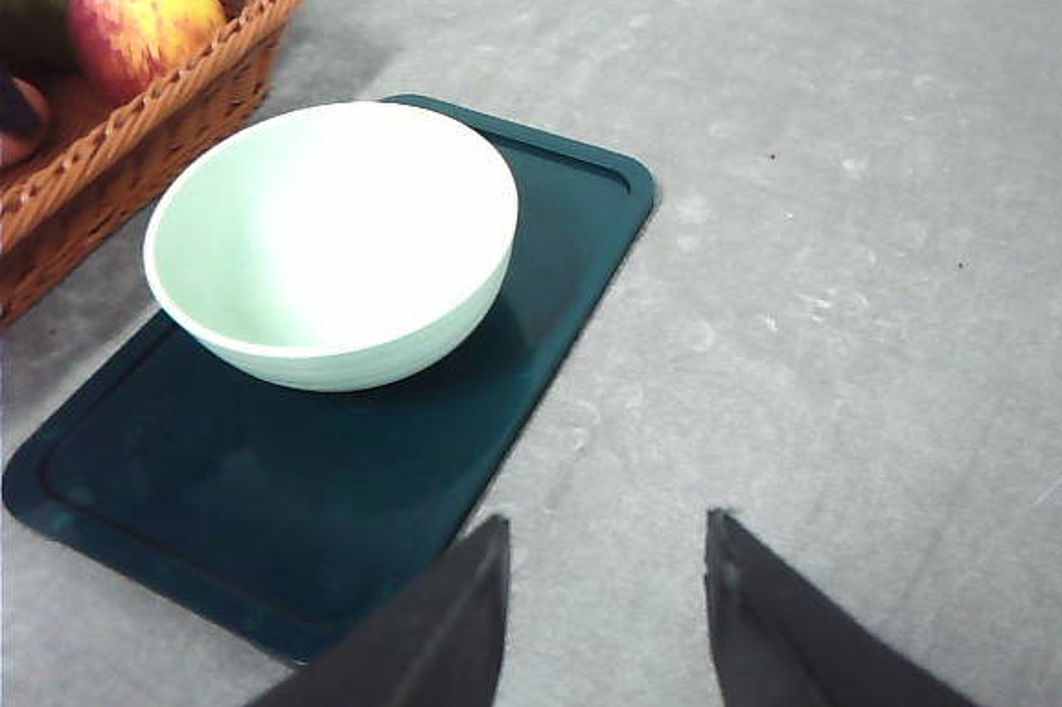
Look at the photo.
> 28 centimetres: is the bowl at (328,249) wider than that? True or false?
False
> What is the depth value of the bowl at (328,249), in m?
I'd say 0.356 metres.
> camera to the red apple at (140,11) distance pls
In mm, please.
The red apple at (140,11) sits about 373 millimetres away.
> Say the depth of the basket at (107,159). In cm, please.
Roughly 33.0 centimetres from the viewpoint.
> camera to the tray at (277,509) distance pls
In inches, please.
It's about 11.8 inches away.
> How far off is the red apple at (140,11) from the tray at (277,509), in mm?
~237 millimetres
